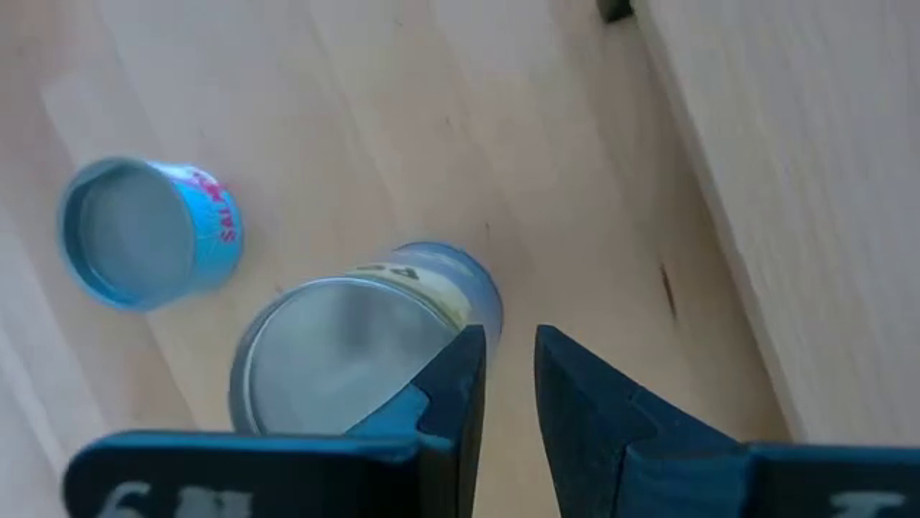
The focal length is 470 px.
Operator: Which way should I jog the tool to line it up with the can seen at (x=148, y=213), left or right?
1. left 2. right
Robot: 1
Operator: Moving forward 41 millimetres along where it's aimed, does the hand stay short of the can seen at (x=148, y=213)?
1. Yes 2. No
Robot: 1
